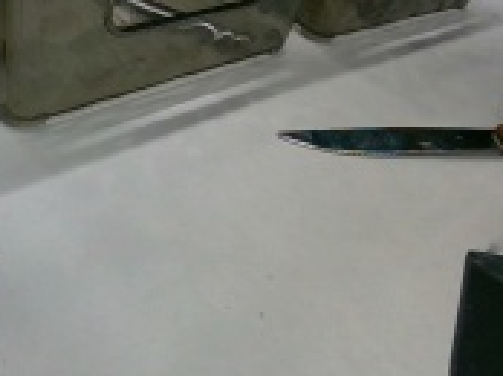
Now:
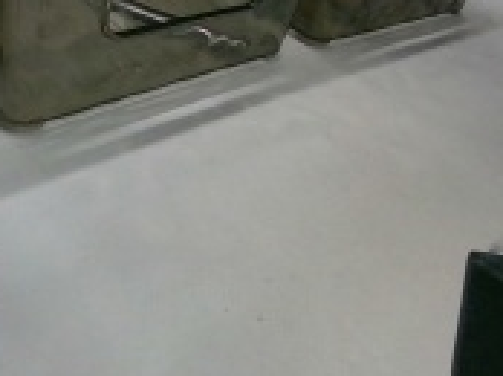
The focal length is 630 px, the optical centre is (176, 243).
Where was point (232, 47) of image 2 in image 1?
[237, 42]
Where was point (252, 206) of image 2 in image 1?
[255, 203]
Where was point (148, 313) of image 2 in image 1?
[150, 310]
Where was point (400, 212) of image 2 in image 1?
[403, 209]
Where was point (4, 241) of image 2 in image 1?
[7, 237]
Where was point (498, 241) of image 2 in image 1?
[497, 241]
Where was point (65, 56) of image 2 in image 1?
[68, 51]
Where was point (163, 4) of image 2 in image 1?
out of view
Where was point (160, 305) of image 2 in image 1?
[162, 301]
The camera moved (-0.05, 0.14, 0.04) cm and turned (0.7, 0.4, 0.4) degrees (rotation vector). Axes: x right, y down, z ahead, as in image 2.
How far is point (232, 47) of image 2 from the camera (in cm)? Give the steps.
Same point in image 1: (237, 42)
Lens distortion: small
With the camera's turn undone = (237, 42) rotated by (-0.7, -0.4, -0.4) degrees = (231, 50)
Disparity in y = 50 - 47 = 3 px, too small to triangulate
Depth by eye ~ 26.8 cm
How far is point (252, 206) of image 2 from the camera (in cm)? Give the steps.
Same point in image 1: (255, 203)
Lens distortion: small
With the camera's turn undone = (255, 203) rotated by (-0.7, -0.4, -0.4) degrees = (250, 210)
Disparity in y = 210 - 206 = 4 px, too small to triangulate
Depth by eye ~ 22.2 cm
